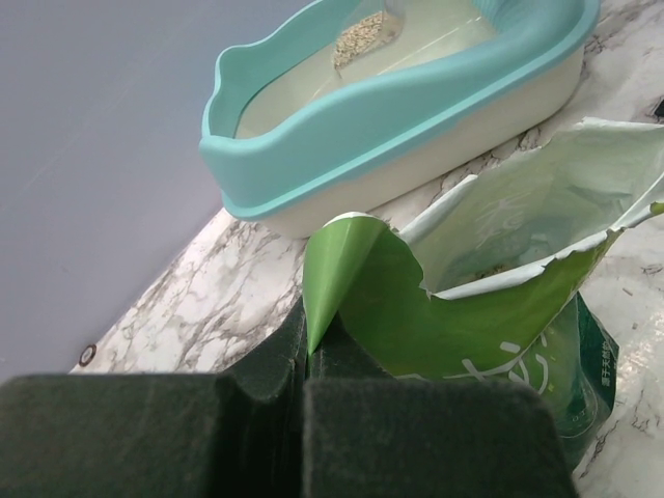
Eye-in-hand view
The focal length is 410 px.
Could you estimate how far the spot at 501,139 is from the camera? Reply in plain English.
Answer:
It's 44.9 centimetres away.
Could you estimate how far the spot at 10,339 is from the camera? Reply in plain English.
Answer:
It's 64.1 centimetres away.
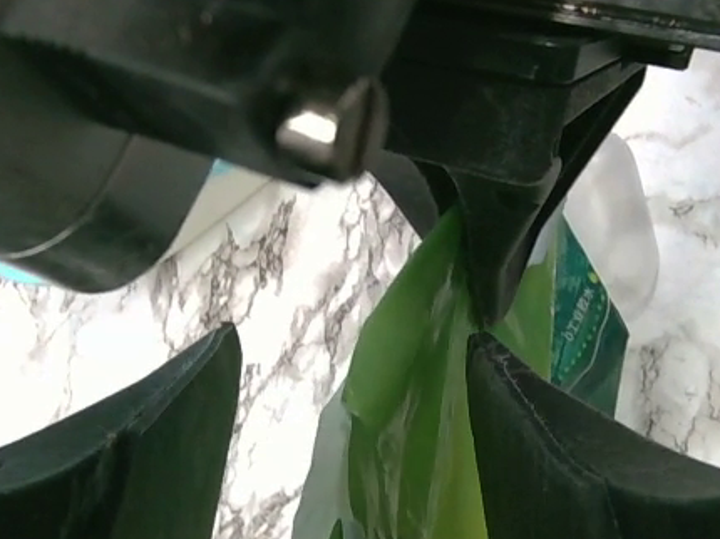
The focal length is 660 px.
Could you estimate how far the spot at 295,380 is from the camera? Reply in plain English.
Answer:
It's 45.7 centimetres away.
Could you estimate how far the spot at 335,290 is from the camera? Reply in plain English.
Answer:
It's 45.9 centimetres away.
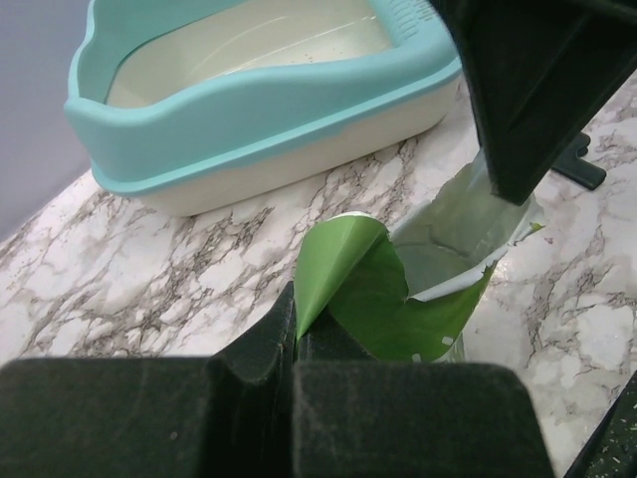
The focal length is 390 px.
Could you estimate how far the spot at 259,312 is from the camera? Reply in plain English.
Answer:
It's 41.7 centimetres away.
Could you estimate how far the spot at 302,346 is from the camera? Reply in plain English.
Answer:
It's 8.9 centimetres away.
